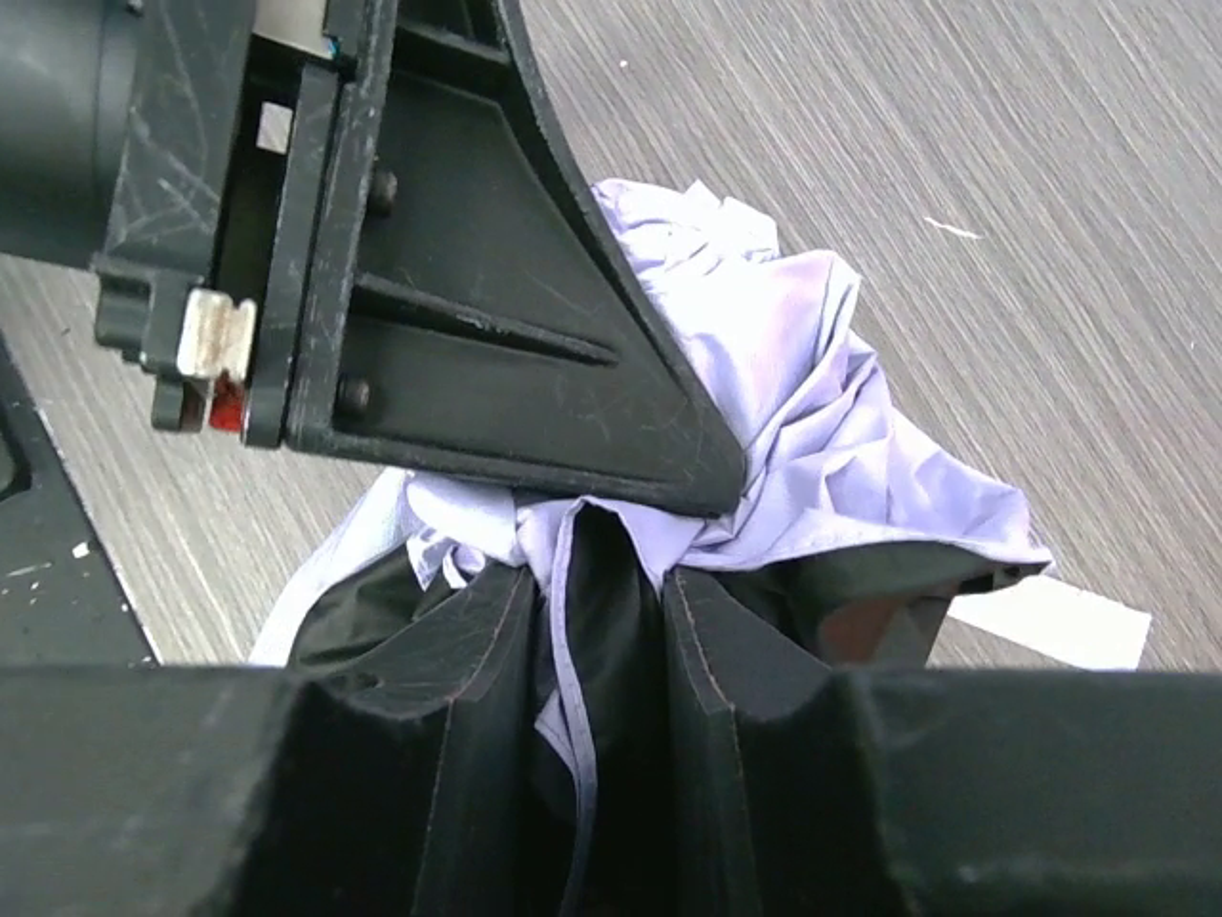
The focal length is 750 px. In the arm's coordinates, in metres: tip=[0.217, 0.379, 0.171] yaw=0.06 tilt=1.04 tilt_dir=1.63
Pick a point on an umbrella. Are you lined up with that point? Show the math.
Umbrella: at (793, 440)
Spot straight below the gripper: (599, 548)
Offset right in the picture ≈ 0.037 m
Offset up in the picture ≈ 0.020 m
Picture right, in the arm's axes = (cos(yaw), sin(yaw)) = (cos(0.06), sin(0.06)) = (0.998, 0.060)
Picture up, in the arm's axes = (-sin(yaw), cos(yaw)) = (-0.060, 0.998)
Move = offset right · picture right + offset up · picture up = 0.037 · (0.998, 0.060) + 0.020 · (-0.060, 0.998) = (0.036, 0.022) m
Goal = tip + move = (0.217, 0.379) + (0.036, 0.022) = (0.253, 0.401) m
Length of the move = √(0.036² + 0.022²) = 0.042 m
Lined up (within 0.02 m)? 0.042 ≥ 0.02, so no
